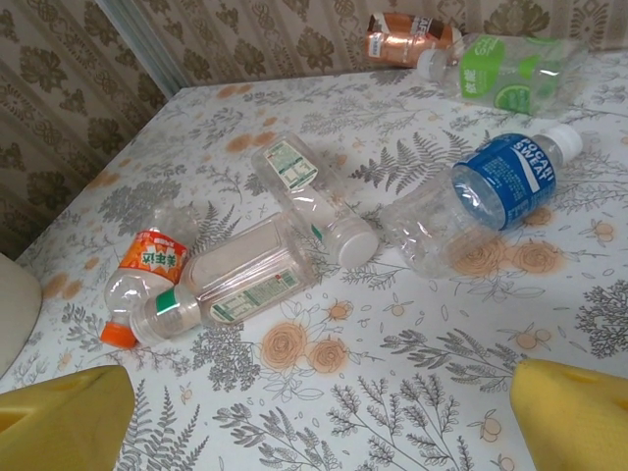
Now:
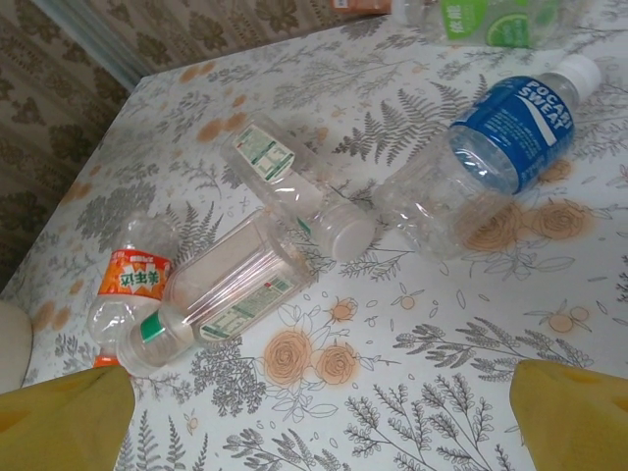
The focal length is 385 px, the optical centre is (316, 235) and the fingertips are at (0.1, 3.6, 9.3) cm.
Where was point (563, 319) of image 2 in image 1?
[529, 338]
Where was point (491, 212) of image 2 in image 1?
[479, 241]
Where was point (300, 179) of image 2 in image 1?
[317, 195]
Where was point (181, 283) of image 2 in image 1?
[200, 265]
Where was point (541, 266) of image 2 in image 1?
[516, 293]
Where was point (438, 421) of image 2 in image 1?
[411, 412]
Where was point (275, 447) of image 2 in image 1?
[261, 422]
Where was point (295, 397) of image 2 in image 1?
[286, 381]
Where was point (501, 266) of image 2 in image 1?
[483, 289]
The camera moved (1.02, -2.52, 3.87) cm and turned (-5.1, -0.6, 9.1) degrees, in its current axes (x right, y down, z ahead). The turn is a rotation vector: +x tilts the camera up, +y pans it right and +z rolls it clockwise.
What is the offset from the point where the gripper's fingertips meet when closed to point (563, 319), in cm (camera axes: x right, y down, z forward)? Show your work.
Match in image 1: (529, 338)
Lens distortion: small
Corrected for the turn = (529, 338) rotated by (5.1, 0.6, -9.1) degrees = (542, 268)
Shift in y = 268 - 319 = -51 px
Pixels from centre = 268 - 235 = 33 px
Depth = (focal length × move down - pixels from centre × move ahead) / shift = (385 × (-2.52) - 33 × 3.87) / (-51) = (-970.2 - 127.71) / (-51) = -1097.91 / (-51) = 21.5 cm
Right of the camera ≈ 14.0 cm
Down from the camera ≈ 4.8 cm
Offset = (right, down, depth) - fingertips = (14.0, 4.8, 21.5) - (0.1, 3.6, 9.3) = (13.9, 1.2, 12.2) cm
Between the fingers? no
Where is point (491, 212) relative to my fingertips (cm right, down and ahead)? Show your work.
Match in image 1: (479, 241)
Lens distortion: small
Corrected for the turn = (479, 241) rotated by (5.1, 0.6, -9.1) degrees = (481, 180)
Shift in y = 180 - 212 = -32 px
Pixels from centre = 180 - 235 = -55 px
Depth = (focal length × move down - pixels from centre × move ahead) / shift = (385 × (-2.52) - (-55) × 3.87) / (-32) = (-970.2 - (-212.85)) / (-32) = -757.35 / (-32) = 23.7 cm
Right of the camera = (x - centre x) × depth / focal length = (491 - 316) × 23.7 / 385 = 10.8 cm
Down from the camera = (y - centre y) × depth / focal length = (212 - 235) × 23.7 / 385 = -1.4 cm
Offset = (right, down, depth) - fingertips = (10.8, -1.4, 23.7) - (0.1, 3.6, 9.3) = (10.7, -5.0, 14.4) cm
Between the fingers? no
